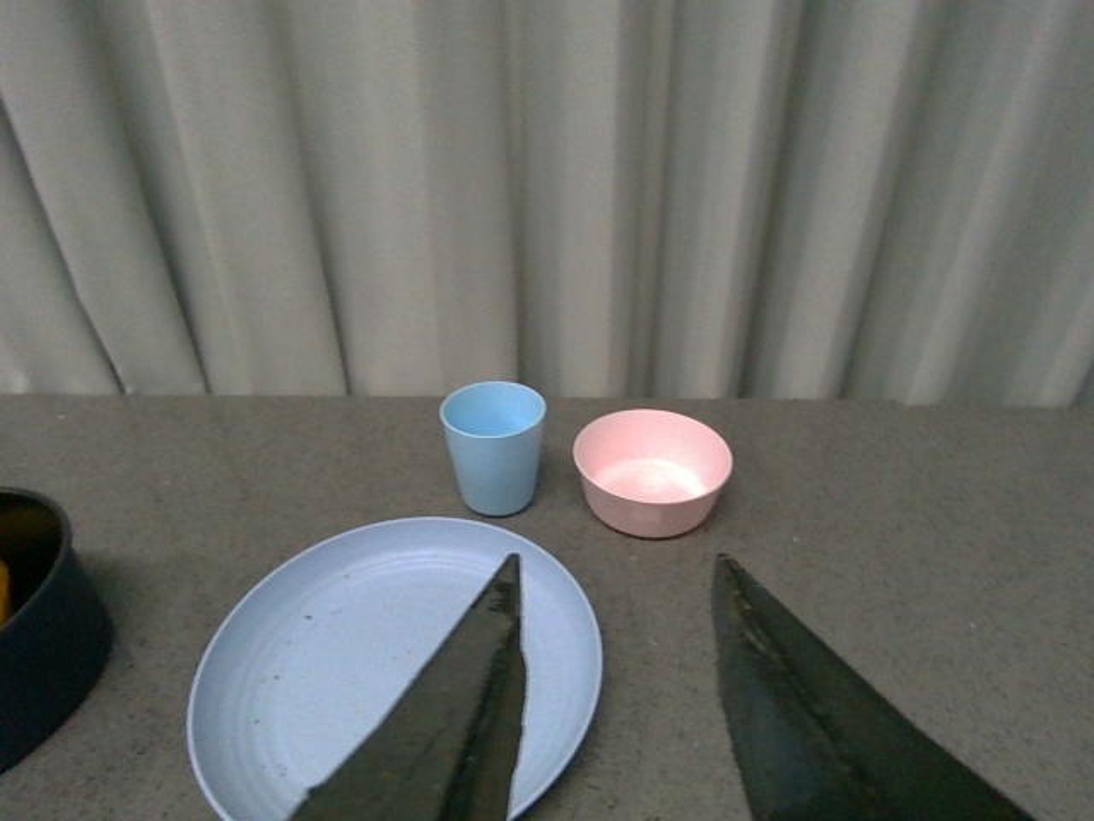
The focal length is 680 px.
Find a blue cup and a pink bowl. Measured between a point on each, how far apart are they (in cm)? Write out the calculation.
Blue cup: at (491, 419), depth ≈ 53.9 cm
Pink bowl: at (655, 469), depth ≈ 56.8 cm
Gap in the image plane ≈ 14.0 cm
Depth gap = 56.8 - 53.9 = 2.9 cm
Distance = √(gap in the image plane² + depth gap²) = √(14.0² + 2.9²) = 14.3 cm
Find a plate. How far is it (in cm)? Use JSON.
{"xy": [313, 657], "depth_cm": 40.9}
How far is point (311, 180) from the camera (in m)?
0.59
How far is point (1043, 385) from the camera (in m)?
0.66
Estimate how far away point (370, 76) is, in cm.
52.7
